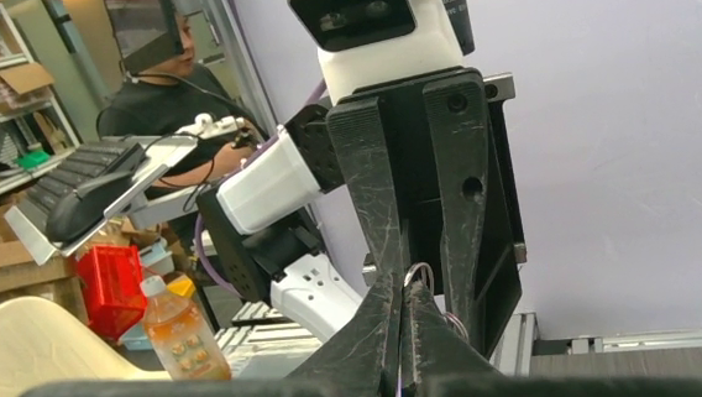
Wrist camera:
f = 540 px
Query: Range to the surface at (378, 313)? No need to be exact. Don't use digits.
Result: Four inches.
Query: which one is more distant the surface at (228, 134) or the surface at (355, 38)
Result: The surface at (228, 134).
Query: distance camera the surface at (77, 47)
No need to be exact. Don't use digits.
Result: One hundred fifty-five inches.
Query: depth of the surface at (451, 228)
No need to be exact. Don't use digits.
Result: Eight inches.
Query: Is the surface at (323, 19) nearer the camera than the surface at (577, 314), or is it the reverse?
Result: The surface at (323, 19).
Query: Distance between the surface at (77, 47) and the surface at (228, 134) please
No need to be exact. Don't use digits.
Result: One hundred fifty inches.
